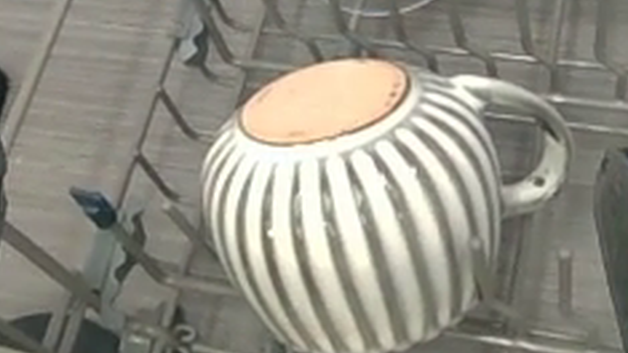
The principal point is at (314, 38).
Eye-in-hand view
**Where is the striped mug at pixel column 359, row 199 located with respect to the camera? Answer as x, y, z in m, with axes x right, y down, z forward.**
0.014, 0.048, 0.313

